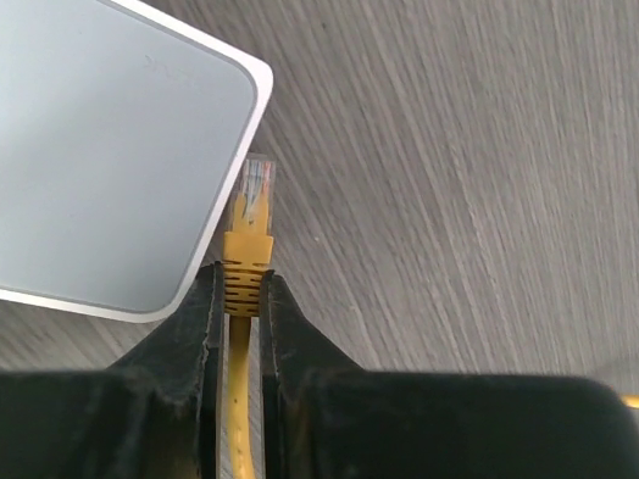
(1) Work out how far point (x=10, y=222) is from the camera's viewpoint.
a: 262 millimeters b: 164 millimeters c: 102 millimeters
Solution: c
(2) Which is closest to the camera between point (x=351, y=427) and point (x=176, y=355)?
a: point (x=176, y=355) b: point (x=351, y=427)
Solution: b
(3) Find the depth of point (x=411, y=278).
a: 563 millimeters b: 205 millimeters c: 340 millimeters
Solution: b
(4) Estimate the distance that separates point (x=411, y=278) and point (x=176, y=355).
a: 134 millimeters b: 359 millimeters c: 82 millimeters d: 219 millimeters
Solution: a
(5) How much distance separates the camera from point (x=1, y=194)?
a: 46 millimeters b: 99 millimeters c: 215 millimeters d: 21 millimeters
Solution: b
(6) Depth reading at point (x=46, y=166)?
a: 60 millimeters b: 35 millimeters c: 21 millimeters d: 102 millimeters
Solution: d
